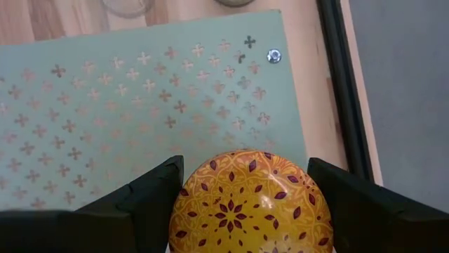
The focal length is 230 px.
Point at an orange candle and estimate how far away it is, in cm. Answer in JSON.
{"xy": [250, 204], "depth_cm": 7.6}
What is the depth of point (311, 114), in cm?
29.1
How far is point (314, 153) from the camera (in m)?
0.289
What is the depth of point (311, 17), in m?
0.297
